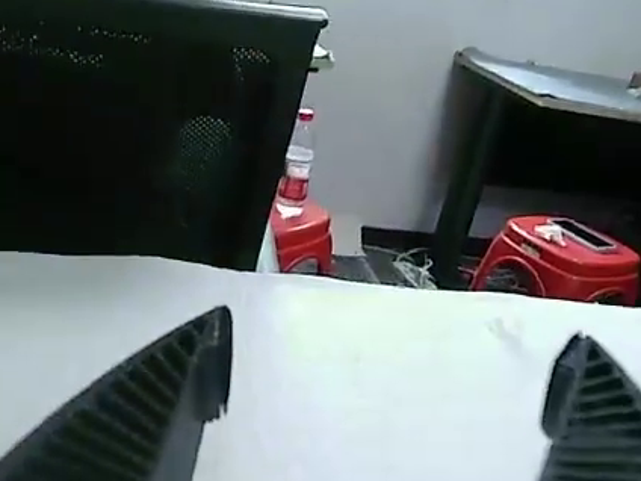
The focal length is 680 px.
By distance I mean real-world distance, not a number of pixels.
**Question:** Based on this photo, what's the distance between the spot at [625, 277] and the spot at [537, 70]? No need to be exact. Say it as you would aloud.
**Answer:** Eighty-two centimetres.

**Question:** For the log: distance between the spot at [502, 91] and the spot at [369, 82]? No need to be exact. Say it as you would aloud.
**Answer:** Forty centimetres.

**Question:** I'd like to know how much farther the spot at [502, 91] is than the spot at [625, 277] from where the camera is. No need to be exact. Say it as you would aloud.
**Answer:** Forty-two centimetres.

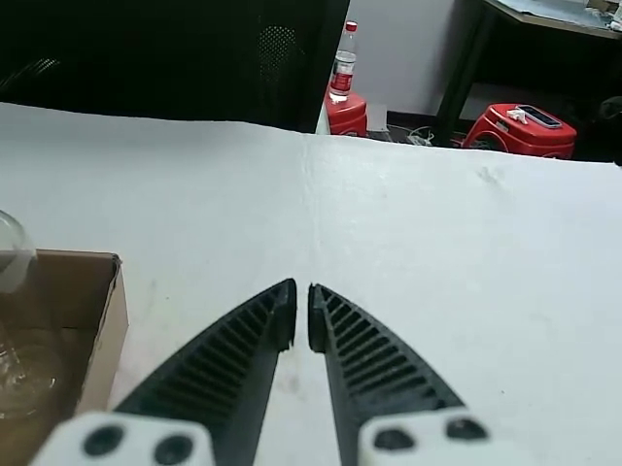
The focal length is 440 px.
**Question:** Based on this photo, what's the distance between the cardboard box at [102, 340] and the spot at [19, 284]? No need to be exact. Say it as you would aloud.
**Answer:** Four centimetres.

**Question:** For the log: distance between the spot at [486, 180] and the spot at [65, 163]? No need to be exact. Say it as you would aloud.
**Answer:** Thirty-eight centimetres.

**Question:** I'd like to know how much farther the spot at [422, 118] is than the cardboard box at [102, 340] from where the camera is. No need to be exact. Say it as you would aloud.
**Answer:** Two hundred centimetres.

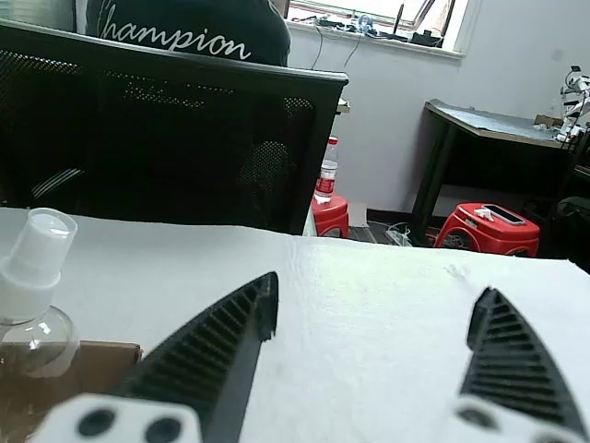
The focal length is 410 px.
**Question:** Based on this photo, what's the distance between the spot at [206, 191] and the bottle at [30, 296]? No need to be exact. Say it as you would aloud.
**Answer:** Forty-one centimetres.

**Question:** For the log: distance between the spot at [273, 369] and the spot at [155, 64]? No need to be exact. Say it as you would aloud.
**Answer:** Thirty-one centimetres.

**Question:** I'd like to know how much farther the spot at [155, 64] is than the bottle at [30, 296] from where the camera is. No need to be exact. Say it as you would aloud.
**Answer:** Twenty-four centimetres.

